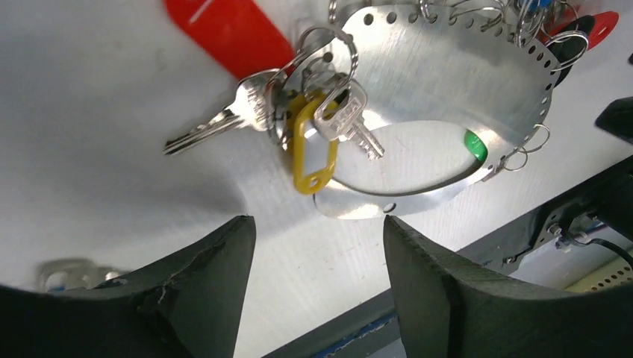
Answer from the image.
Tell me the sideways offset of the red tag at (227, 25) relative to the end effector. Measure in inches. No need to be exact. Positive means right. Answer: -1
